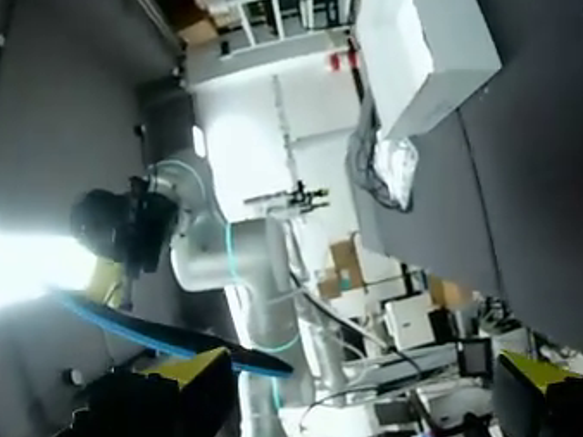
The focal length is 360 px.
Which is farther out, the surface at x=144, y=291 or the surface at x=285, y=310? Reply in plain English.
The surface at x=144, y=291 is the farther one.
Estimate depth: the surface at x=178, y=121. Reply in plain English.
Around 4.90 m.
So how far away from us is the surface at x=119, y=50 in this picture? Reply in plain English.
Roughly 3.73 m.
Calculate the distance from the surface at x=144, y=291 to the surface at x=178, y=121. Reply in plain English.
Approximately 2.35 m.
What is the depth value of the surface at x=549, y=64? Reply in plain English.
I'd estimate 0.29 m.
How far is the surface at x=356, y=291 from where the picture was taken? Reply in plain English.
That's 4.47 m.
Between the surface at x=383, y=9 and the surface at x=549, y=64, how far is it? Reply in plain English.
approx 0.47 m
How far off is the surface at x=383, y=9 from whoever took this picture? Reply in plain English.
It's 0.66 m away.
